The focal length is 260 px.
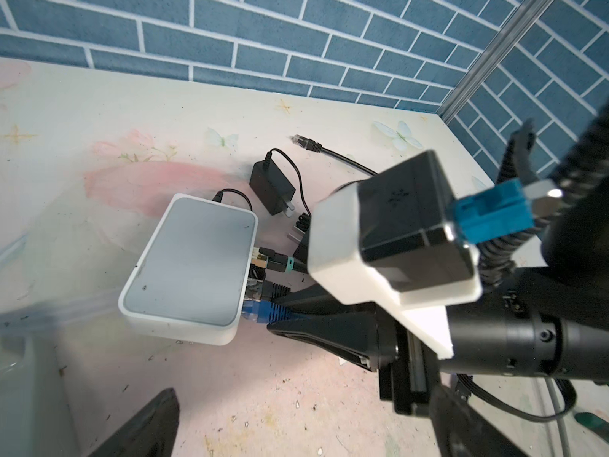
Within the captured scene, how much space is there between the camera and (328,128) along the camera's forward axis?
0.457m

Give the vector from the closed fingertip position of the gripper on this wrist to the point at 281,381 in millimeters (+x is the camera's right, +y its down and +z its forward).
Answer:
(-18, 66, 123)

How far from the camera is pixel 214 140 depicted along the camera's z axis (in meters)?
0.343

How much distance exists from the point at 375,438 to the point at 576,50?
28.77 inches

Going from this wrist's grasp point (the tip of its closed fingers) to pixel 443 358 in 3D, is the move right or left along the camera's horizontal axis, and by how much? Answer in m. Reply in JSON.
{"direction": "right", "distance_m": 0.078}

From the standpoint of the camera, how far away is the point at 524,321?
12.9 centimetres

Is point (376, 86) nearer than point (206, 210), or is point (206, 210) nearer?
point (206, 210)

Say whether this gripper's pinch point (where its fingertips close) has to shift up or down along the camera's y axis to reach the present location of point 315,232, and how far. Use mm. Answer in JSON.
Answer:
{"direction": "up", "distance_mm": 56}

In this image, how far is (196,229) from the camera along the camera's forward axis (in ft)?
0.623

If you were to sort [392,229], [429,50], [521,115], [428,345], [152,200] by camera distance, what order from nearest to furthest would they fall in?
[392,229] → [428,345] → [152,200] → [429,50] → [521,115]

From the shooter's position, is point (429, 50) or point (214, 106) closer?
point (214, 106)

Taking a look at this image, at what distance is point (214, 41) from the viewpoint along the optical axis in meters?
0.397

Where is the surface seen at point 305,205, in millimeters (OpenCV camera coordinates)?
(1, -26, 337)

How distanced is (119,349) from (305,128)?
1.206ft

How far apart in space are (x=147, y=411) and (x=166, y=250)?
0.114 metres

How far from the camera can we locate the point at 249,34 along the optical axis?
408 millimetres

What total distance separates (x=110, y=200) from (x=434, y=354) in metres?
0.294

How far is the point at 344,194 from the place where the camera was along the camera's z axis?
8.8 cm

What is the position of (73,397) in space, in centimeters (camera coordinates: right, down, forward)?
(-15.6, 10.6, 16.2)

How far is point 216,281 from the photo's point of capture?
0.169 m

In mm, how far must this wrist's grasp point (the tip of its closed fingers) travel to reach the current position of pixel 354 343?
54

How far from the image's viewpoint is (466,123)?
69.4cm

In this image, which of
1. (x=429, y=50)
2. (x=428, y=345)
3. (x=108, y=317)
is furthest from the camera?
(x=429, y=50)

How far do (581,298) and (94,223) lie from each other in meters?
0.340

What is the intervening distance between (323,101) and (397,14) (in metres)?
0.175

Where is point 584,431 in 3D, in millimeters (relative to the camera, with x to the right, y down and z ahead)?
(349, 234, 300)

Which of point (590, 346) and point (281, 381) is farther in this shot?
point (281, 381)
